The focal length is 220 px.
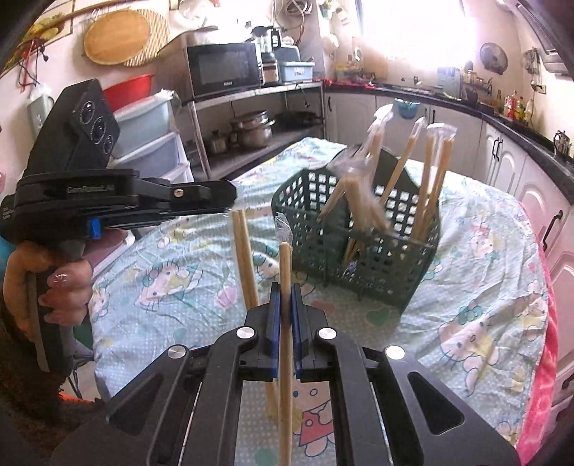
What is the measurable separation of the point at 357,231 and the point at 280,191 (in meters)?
0.10

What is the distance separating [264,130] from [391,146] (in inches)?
38.12

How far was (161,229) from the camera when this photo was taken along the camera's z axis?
0.42m

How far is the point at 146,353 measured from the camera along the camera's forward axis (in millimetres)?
213

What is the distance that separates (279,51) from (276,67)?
1.328 feet

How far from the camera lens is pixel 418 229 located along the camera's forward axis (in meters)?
0.21

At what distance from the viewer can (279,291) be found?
0.11 meters

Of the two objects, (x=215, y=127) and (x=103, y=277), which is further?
(x=215, y=127)

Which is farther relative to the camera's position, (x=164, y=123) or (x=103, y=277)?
(x=164, y=123)

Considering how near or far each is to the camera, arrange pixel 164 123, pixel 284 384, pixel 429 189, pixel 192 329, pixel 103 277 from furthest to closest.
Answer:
pixel 164 123 > pixel 103 277 > pixel 192 329 > pixel 429 189 > pixel 284 384

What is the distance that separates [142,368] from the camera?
19.5 cm

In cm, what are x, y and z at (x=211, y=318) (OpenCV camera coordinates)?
(-9.2, 10.3, 25.2)

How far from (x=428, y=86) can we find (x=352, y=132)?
32.96 inches

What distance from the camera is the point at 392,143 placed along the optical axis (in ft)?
4.63

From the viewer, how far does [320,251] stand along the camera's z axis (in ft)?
0.82

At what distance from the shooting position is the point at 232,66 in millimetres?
778

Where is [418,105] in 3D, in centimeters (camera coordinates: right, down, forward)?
(89.6, -87.8, 108.6)

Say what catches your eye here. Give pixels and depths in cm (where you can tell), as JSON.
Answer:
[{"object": "cartoon-cat printed tablecloth", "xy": [484, 287]}, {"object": "clear plastic sleeve", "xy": [285, 279]}, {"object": "dark green plastic lattice basket", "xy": [376, 251], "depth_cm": 20.3}]
